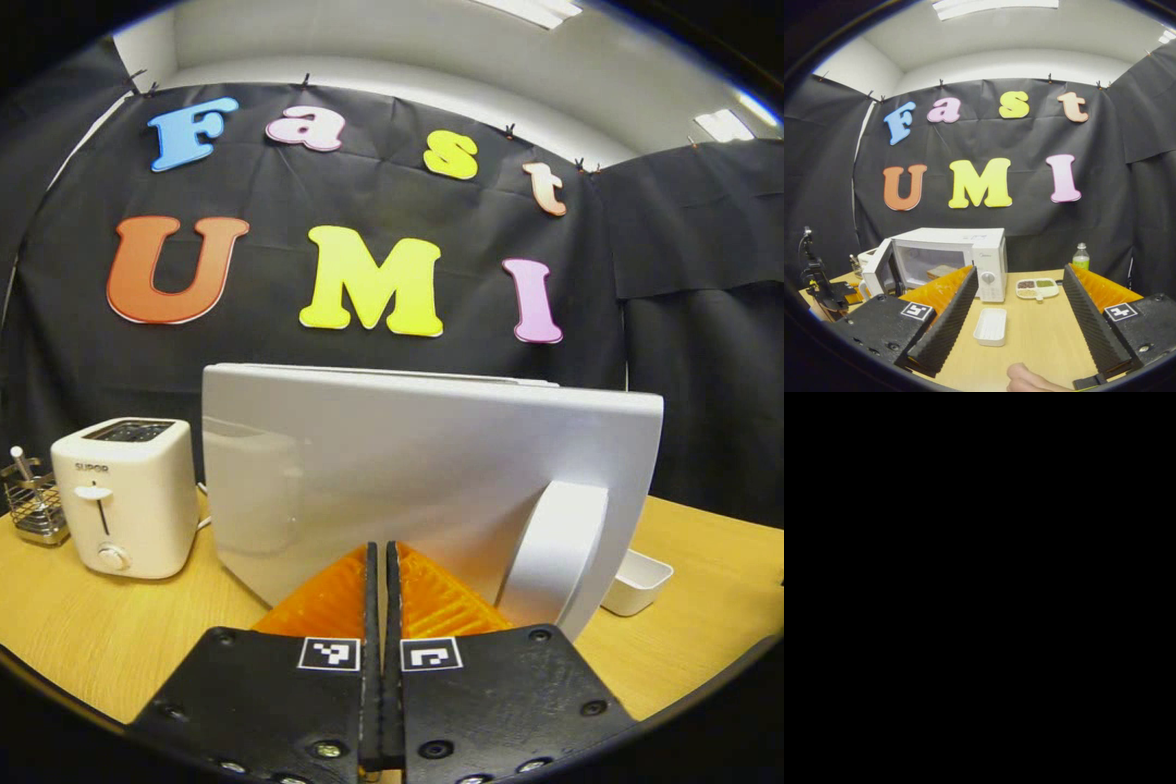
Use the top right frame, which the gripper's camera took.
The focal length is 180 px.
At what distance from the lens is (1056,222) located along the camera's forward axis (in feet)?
2.729

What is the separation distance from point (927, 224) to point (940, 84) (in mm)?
1130

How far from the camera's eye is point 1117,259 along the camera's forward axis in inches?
27.31

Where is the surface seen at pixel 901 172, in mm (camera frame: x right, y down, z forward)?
(-496, -164, 993)

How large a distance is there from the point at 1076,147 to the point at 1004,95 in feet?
2.011

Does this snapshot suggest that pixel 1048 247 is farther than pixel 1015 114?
No

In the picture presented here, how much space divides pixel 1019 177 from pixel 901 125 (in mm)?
878

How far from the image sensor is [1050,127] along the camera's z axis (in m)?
0.901

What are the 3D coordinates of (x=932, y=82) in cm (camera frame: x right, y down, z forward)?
(-43.8, -99.2, 105.7)

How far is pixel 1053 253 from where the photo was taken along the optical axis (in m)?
0.813

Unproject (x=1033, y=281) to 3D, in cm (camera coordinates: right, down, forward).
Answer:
(20.1, 39.4, 60.1)

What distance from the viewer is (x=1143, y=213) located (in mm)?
600

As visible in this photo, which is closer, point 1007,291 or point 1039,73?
point 1007,291

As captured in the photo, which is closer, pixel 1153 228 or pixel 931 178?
pixel 1153 228

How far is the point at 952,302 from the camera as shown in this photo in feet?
0.276

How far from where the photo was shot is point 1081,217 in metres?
0.799

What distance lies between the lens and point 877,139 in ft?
3.167

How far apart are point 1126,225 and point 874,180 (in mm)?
1536

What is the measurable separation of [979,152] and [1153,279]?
4.182ft

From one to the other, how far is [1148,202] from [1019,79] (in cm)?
122.8

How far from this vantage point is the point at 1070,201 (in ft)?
2.716
